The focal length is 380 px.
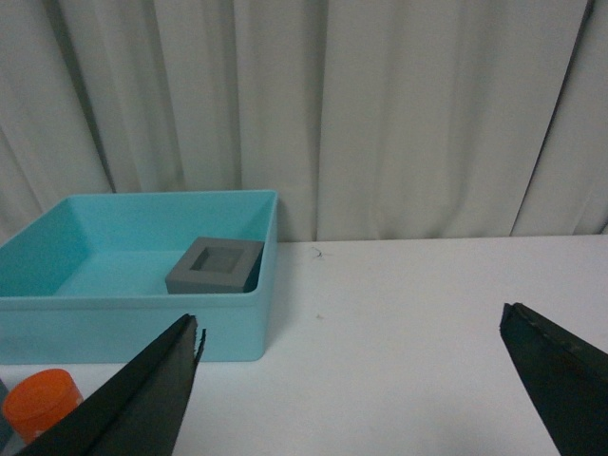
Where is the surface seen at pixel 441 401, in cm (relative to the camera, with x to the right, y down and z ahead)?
(13.4, 16.6, 36.9)

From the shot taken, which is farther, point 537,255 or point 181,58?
point 537,255

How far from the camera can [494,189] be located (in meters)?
0.568

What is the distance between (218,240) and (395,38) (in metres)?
0.328

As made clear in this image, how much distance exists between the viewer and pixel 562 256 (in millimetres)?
574

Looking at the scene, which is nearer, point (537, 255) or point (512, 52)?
point (512, 52)

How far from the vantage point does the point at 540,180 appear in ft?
1.820

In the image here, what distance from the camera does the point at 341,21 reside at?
430 millimetres

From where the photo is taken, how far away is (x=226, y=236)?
1.919 feet

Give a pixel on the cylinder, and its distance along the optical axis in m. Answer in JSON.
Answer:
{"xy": [38, 404], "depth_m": 0.281}

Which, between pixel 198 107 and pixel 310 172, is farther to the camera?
pixel 310 172

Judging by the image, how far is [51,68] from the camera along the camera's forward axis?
18.48 inches

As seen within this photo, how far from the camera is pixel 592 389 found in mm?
72

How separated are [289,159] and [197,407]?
0.334 m

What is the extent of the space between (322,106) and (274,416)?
364mm

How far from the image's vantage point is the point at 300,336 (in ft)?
1.456

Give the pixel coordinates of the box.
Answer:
(142, 318)

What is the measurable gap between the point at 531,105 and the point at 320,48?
0.932ft

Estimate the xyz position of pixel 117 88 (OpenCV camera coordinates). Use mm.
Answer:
(-234, -180, 469)
